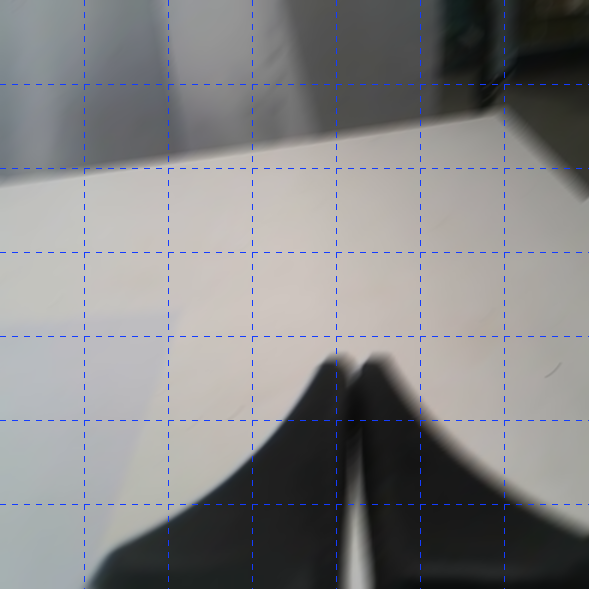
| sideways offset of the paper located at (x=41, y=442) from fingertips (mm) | 170 left |
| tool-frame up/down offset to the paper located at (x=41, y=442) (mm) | 137 down |
